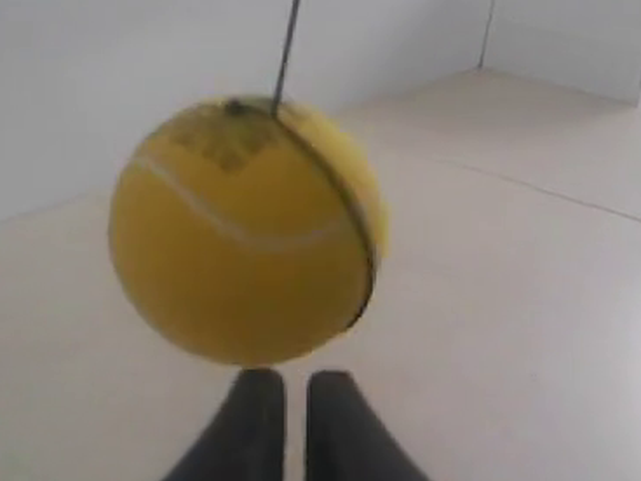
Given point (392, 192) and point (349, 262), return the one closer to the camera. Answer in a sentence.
Of point (392, 192) and point (349, 262), nearest the camera position is point (349, 262).
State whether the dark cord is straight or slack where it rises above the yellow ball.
The cord is straight where it rises above the ball.
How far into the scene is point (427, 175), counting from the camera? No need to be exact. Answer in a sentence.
The depth at point (427, 175) is 31 inches.
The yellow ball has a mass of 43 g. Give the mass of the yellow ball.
The yellow ball has a mass of 43 g.
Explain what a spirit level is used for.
A spirit level is used to check whether a surface is perfectly horizontal or vertical.
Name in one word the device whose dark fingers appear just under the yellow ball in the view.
Gripper
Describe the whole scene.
A yellow tennis ball with a pale curved seam has a thin dark cord running up from its top and a dark band along its side. Two dark gripper fingers reach in from the bottom edge, just under the ball in the view. The background is a plain, pale surface meeting light walls.
